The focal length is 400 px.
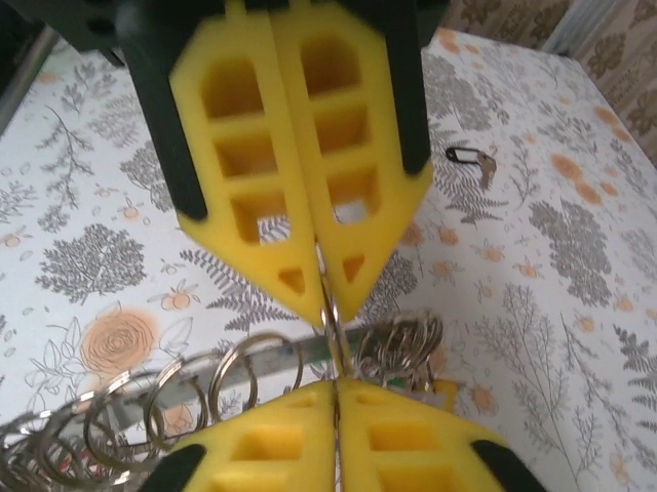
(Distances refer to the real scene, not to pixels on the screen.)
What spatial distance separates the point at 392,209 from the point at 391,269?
24.3cm

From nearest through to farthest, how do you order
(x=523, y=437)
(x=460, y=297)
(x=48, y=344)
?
(x=48, y=344)
(x=523, y=437)
(x=460, y=297)

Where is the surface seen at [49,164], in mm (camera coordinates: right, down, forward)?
(-210, -61, 295)

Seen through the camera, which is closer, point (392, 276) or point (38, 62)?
point (392, 276)

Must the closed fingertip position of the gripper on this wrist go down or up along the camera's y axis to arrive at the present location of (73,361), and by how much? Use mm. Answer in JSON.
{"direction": "down", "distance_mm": 30}

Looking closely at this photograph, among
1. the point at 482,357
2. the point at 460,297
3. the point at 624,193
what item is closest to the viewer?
the point at 482,357

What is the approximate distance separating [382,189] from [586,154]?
0.531 m

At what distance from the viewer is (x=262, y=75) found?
2.77 inches

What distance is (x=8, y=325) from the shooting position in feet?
0.749

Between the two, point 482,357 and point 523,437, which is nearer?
point 523,437

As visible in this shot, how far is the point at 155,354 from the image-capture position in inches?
9.43

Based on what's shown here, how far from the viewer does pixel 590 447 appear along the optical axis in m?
0.275

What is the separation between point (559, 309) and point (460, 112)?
258mm

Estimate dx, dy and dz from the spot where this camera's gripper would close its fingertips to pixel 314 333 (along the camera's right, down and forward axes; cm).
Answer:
(-1.2, 2.2, 17.1)

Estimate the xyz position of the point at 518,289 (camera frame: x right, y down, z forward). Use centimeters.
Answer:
(16.0, 3.8, 34.1)

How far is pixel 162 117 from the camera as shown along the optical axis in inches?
2.80

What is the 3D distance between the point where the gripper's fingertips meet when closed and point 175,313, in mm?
192

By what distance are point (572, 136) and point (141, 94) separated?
1.875 ft

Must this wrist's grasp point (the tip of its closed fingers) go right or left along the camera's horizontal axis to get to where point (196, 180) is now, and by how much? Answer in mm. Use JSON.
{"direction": "left", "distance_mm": 26}

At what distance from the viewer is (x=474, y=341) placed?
0.301 m

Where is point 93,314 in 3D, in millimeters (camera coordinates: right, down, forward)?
(-146, 42, 244)

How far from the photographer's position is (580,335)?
0.329 m

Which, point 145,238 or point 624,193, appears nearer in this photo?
point 145,238

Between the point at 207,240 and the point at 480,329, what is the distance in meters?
0.277

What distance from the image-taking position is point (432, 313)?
30.5cm

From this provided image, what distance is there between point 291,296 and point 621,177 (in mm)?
552

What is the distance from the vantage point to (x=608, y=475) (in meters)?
0.267
